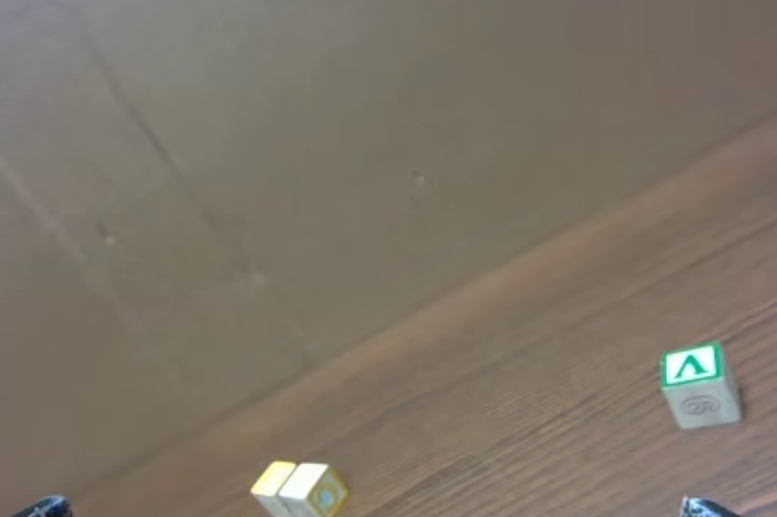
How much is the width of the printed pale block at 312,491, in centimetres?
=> Best guess: 4.0 centimetres.
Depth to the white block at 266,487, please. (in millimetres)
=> Somewhere near 455 millimetres.
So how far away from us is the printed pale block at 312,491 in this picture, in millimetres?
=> Somewhere near 424 millimetres.
